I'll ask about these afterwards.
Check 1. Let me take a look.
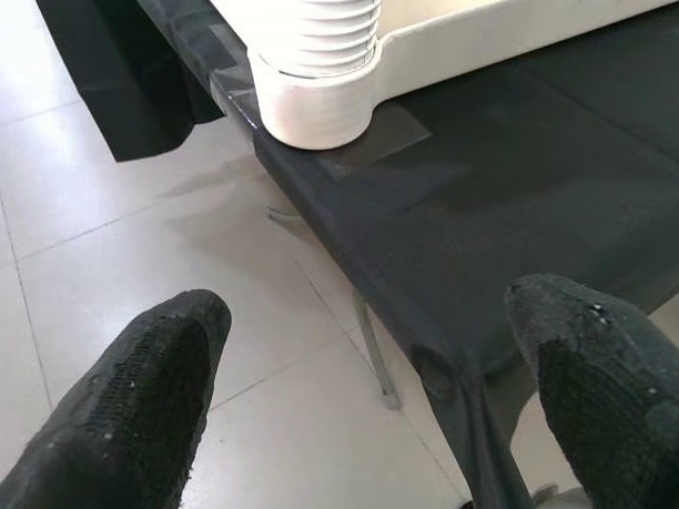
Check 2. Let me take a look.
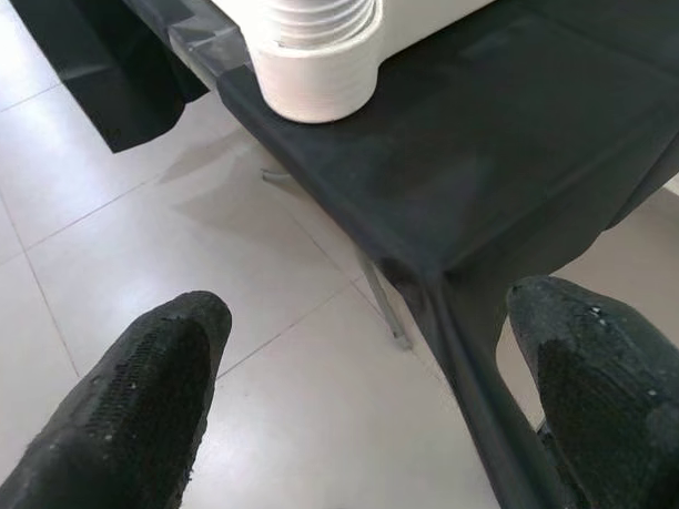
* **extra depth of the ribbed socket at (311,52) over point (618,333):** 6.4 inches
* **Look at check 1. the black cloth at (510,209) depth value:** 10.1 inches
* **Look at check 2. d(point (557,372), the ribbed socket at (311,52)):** 8.0 inches
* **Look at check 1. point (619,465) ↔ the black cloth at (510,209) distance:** 8.2 inches
